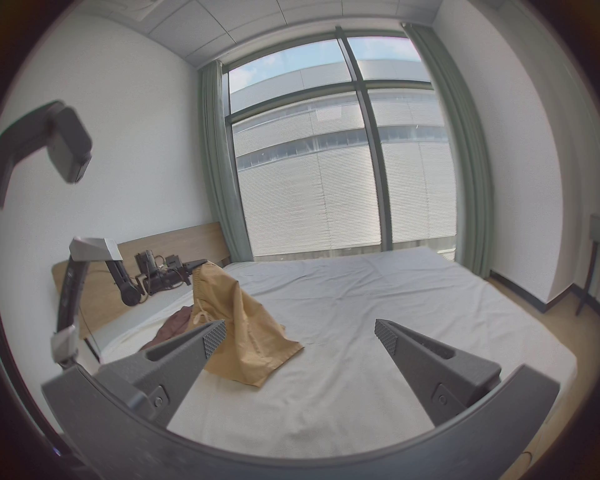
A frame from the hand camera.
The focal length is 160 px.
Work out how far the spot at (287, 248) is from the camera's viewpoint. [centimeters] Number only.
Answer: 168.0
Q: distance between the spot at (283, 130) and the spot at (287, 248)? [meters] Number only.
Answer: 1.226
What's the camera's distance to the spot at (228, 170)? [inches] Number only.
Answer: 58.0
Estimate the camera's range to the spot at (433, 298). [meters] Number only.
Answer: 0.578
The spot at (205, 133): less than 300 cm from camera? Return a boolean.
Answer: true
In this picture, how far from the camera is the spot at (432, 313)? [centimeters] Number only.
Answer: 49.6
